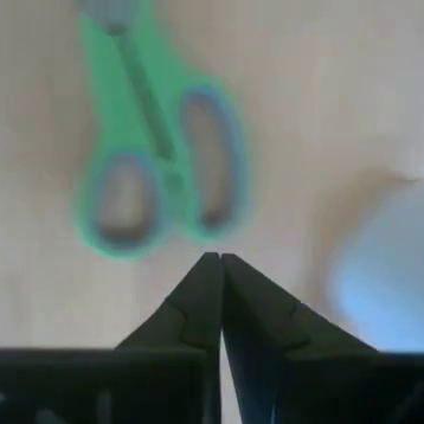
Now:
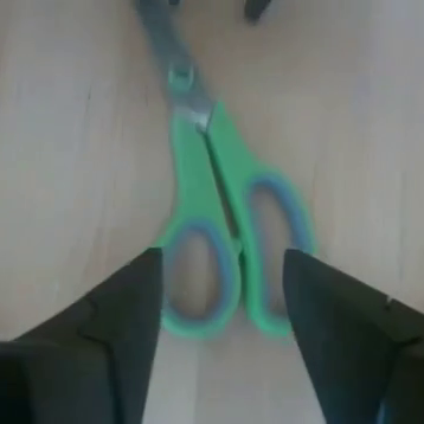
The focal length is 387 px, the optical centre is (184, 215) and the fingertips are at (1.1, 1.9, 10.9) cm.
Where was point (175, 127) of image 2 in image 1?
[89, 35]
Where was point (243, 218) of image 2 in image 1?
[175, 138]
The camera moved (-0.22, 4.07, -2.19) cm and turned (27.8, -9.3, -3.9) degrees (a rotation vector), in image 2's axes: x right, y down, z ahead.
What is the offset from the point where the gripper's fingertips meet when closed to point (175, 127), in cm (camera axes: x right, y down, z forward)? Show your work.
Match in image 1: (89, 35)
Lens distortion: small
With the camera's turn undone = (89, 35) rotated by (-27.8, 9.3, 3.9) degrees = (165, 233)
Disparity in y = 233 - 127 = 106 px
Pixels from centre = 233 - 215 = 18 px
Depth = (focal length · move down - pixels from centre · move ahead) / disparity = (387 · 4.07 - 18 · (-2.19)) / 106 = (1575.09 - (-39.42)) / 106 = 1614.51 / 106 = 15.2 cm
Right of the camera = (x - centre x) · depth / focal length = (175 - 184) · 15.2 / 387 = -0.4 cm
Down from the camera = (y - centre y) · depth / focal length = (127 - 215) · 15.2 / 387 = -3.5 cm
Offset = (right, down, depth) - fingertips = (-0.4, -3.5, 15.2) - (1.1, 1.9, 10.9) = (-1.5, -5.4, 4.3) cm
Between the fingers? no
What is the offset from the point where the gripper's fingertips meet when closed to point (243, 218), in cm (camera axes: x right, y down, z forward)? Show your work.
Match in image 1: (175, 138)
Lens distortion: small
With the camera's turn undone = (175, 138) rotated by (-27.8, 9.3, 3.9) degrees = (239, 332)
Disparity in y = 332 - 218 = 114 px
Pixels from centre = 332 - 215 = 117 px
Depth = (focal length · move down - pixels from centre · move ahead) / disparity = (387 · 4.07 - 117 · (-2.19)) / 114 = (1575.09 - (-256.23)) / 114 = 1831.32 / 114 = 16.1 cm
Right of the camera = (x - centre x) · depth / focal length = (243 - 184) · 16.1 / 387 = 2.5 cm
Down from the camera = (y - centre y) · depth / focal length = (218 - 215) · 16.1 / 387 = 0.1 cm
Offset = (right, down, depth) - fingertips = (2.5, 0.1, 16.1) - (1.1, 1.9, 10.9) = (1.4, -1.8, 5.2) cm
Between the fingers? no
